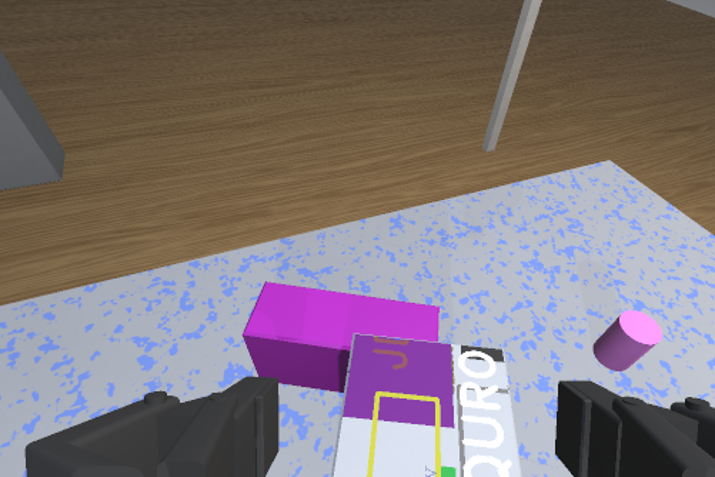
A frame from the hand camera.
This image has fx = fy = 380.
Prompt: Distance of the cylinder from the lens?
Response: Its depth is about 20.2 centimeters.

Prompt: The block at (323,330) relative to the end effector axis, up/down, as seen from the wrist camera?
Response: That's 1.3 centimeters up, gripper frame.

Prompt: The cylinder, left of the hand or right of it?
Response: Going by the photo, right.

